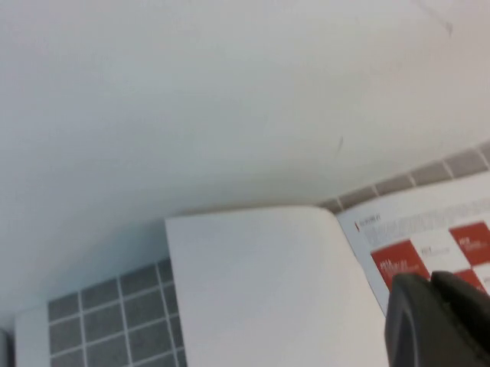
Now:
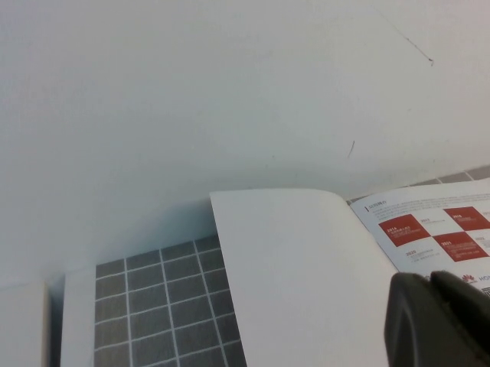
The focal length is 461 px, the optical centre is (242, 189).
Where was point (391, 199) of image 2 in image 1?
[387, 213]
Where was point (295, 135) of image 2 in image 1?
[267, 157]
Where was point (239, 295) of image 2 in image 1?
out of view
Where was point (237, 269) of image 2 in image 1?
[200, 349]
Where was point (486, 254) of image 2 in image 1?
out of view
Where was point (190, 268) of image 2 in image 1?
[154, 310]
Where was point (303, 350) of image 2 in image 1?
out of view
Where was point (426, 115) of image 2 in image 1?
[435, 109]
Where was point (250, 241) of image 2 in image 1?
[216, 300]
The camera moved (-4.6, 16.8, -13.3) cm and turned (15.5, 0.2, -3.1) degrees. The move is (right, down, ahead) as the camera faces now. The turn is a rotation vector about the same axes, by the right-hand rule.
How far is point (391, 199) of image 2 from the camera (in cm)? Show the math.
Same point in image 1: (387, 213)
Lens distortion: small
Corrected for the turn = (387, 213) rotated by (-15.5, -0.2, 3.1) degrees = (388, 351)
Parallax in y = 351 - 199 = 152 px
Pixels from centre = 351 - 189 = 162 px
Depth = (focal length * move down - pixels from centre * move ahead) / parallax = (461 * 16.8 - 162 * (-13.3)) / 152 = (7744.8 - (-2154.6)) / 152 = 9899.4 / 152 = 65.1 cm
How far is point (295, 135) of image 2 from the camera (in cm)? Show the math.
Same point in image 1: (267, 157)
Lens distortion: small
Corrected for the turn = (267, 157) rotated by (-15.5, -0.2, 3.1) degrees = (264, 284)
Parallax in y = 284 - 135 = 149 px
Pixels from centre = 284 - 189 = 95 px
Depth = (focal length * move down - pixels from centre * move ahead) / parallax = (461 * 16.8 - 95 * (-13.3)) / 149 = (7744.8 - (-1263.5)) / 149 = 9008.3 / 149 = 60.5 cm
